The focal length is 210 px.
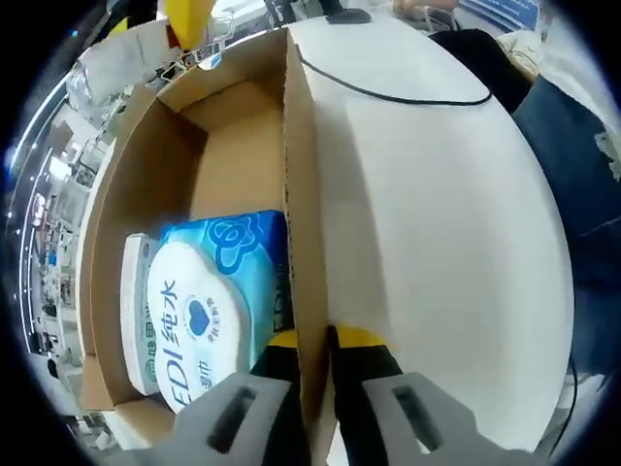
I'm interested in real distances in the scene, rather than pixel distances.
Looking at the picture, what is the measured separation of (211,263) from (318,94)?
0.20 metres

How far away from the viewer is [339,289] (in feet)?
0.42

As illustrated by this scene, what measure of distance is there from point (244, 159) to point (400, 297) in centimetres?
17.7

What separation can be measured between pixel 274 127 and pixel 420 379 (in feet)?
0.72

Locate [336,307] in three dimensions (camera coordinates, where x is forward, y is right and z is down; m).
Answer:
(0.126, 0.009, 0.046)

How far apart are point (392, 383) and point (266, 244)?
0.08 metres

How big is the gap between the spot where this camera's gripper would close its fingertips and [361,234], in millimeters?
60

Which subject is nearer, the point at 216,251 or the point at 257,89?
the point at 216,251

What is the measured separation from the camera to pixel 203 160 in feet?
0.63

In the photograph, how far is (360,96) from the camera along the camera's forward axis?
176 millimetres

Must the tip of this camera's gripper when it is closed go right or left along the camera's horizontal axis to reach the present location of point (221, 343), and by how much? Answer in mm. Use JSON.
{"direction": "left", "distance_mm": 40}

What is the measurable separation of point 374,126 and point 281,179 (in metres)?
0.09

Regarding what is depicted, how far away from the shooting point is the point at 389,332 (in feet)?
0.38

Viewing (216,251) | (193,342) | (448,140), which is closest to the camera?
(193,342)

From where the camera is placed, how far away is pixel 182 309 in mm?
78

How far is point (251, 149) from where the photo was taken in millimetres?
179

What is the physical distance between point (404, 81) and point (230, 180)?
22.1 centimetres

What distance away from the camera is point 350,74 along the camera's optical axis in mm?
192

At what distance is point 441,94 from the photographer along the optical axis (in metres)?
0.16

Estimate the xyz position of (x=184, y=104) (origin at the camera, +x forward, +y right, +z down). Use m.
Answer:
(0.146, -0.144, -0.137)

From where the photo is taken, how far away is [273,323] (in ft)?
0.29

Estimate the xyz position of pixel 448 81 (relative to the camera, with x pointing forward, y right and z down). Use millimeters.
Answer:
(164, 159, -193)

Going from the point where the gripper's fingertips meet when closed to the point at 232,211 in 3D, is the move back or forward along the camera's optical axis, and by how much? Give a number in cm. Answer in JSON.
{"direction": "forward", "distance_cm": 3.9}

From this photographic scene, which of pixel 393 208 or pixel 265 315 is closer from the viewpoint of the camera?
pixel 265 315

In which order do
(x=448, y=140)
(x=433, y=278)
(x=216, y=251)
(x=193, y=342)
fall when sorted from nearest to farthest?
(x=193, y=342), (x=216, y=251), (x=433, y=278), (x=448, y=140)

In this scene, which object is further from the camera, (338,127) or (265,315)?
(338,127)

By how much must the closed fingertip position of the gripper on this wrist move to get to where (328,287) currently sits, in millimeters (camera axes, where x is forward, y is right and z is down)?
(7, 7, -16)
